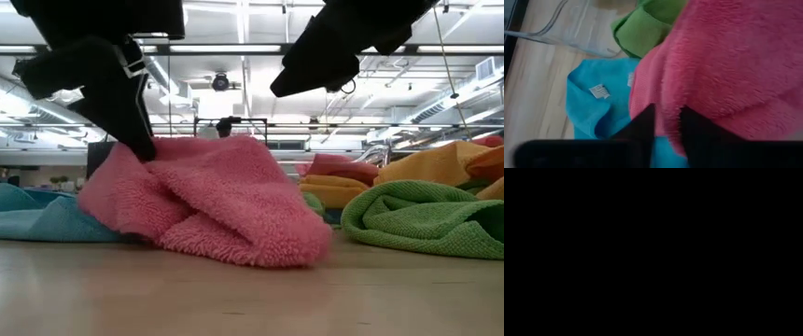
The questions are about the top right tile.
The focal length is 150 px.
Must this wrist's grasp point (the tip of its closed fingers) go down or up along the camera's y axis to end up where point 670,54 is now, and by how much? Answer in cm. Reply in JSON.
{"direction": "up", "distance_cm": 4.0}

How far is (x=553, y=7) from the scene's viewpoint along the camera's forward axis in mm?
322

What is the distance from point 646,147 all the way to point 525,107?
367 mm

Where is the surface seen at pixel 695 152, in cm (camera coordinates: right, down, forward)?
(1.9, 3.1, 7.0)

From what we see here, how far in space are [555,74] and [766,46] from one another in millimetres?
325

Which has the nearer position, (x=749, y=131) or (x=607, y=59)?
(x=749, y=131)

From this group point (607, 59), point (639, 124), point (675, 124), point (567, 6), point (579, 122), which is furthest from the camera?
point (567, 6)

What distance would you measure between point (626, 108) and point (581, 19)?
0.642ft

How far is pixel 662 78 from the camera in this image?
10.9 cm

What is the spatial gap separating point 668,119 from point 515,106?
390 mm

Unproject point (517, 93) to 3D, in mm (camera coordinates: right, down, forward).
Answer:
(-302, 19, 330)

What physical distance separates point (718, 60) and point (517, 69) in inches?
17.11

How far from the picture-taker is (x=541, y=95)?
0.295 metres

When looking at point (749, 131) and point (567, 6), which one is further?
point (567, 6)

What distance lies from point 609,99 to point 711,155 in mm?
181

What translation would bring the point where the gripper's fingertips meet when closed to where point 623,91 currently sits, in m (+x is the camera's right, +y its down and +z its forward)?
(-0.054, -0.010, 0.101)

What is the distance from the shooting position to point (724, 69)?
0.103m

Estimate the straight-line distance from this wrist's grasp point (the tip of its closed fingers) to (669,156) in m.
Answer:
0.079

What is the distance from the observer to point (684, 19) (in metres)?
0.098

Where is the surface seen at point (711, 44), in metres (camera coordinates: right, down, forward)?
(0.038, -0.027, 0.101)

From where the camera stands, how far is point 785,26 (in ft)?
0.326

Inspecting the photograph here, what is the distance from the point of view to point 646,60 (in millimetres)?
145

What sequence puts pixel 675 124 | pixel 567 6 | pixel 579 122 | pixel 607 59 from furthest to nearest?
pixel 567 6, pixel 607 59, pixel 579 122, pixel 675 124

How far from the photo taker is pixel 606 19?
0.251m

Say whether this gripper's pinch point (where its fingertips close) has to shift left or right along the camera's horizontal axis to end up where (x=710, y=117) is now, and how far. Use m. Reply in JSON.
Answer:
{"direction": "right", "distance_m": 0.028}

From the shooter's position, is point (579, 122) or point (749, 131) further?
point (579, 122)

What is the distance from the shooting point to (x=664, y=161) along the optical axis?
16.4cm
